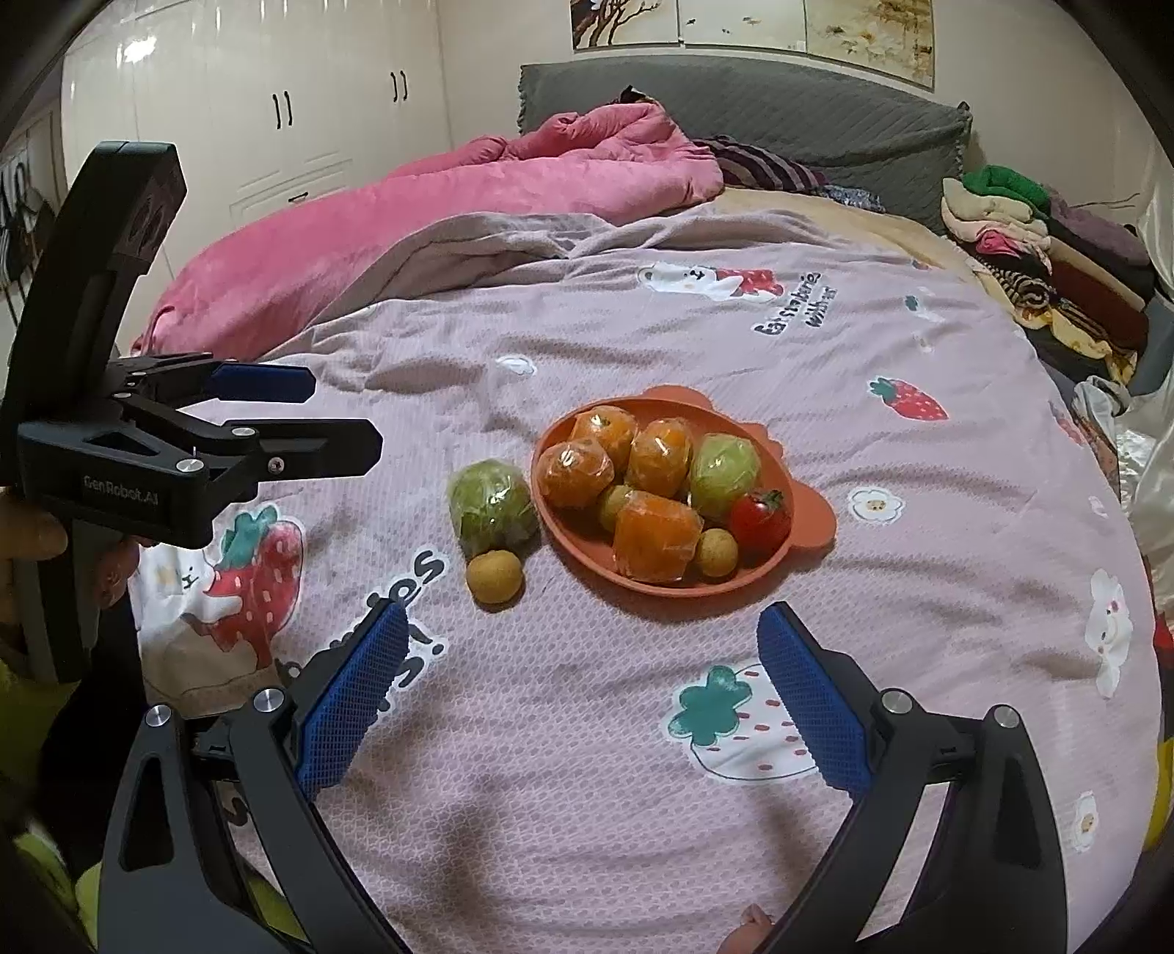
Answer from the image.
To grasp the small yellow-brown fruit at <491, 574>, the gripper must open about 0.03 m.
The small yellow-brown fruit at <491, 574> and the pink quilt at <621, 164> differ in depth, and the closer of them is the small yellow-brown fruit.
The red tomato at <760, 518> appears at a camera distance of 0.19 m.
